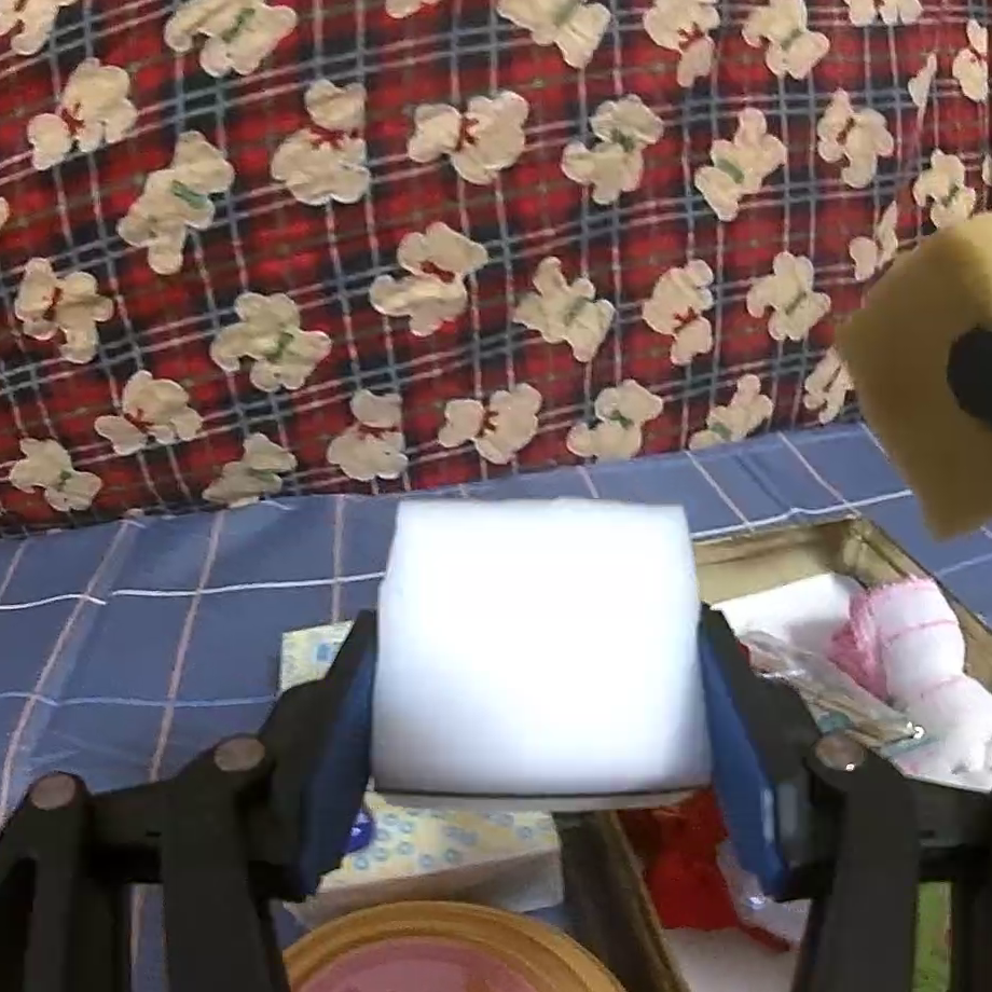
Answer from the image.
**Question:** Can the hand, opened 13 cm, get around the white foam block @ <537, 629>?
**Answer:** yep

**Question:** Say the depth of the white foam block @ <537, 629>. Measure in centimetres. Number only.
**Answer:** 10.6

